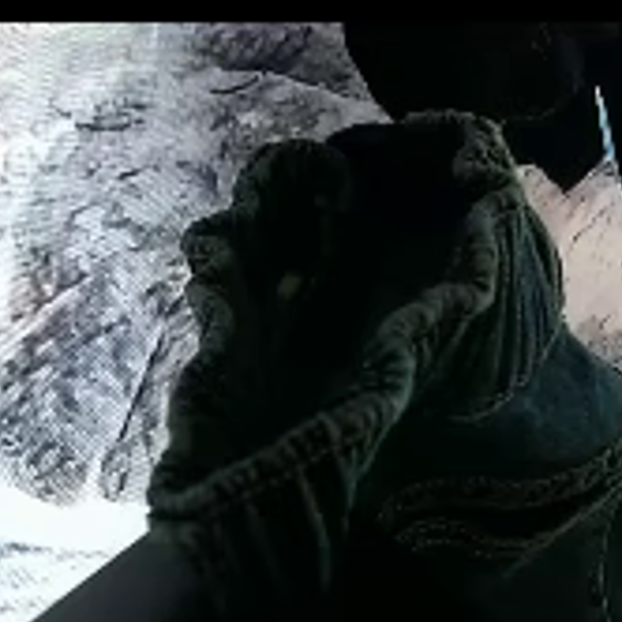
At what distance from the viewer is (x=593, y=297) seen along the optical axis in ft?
1.55

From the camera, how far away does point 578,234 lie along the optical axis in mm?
471

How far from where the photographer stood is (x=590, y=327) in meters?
0.47

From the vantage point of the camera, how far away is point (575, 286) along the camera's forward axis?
1.525ft

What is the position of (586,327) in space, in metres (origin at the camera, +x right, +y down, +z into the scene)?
(0.140, 0.009, 0.468)

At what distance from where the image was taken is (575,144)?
37.5 cm

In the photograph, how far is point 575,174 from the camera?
38.4cm

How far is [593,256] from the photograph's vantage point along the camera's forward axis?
0.48 metres

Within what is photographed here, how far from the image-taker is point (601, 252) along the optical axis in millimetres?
481

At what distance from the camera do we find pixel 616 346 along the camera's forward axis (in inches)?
18.94
